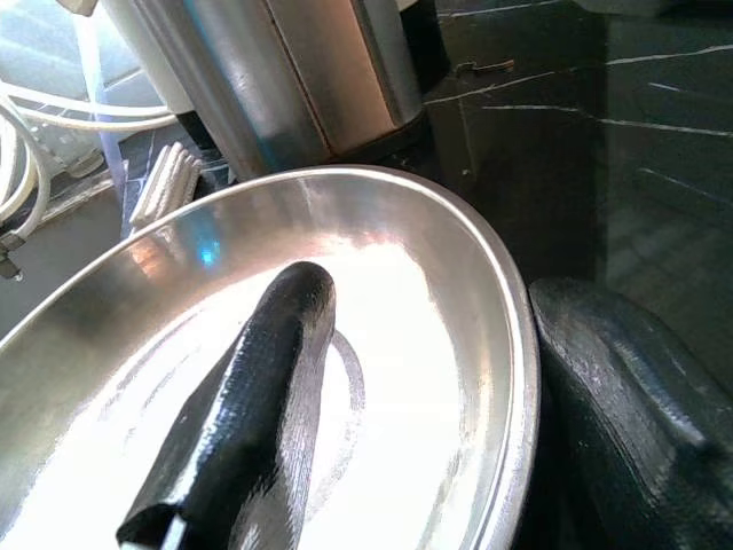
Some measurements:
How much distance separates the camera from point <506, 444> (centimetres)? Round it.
7 cm
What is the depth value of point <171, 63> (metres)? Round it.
0.22 m
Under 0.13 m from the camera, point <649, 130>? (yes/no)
no
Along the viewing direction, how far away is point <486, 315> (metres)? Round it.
0.11 m
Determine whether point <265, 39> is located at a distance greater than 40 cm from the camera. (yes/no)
no
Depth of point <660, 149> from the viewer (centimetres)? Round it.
17 cm
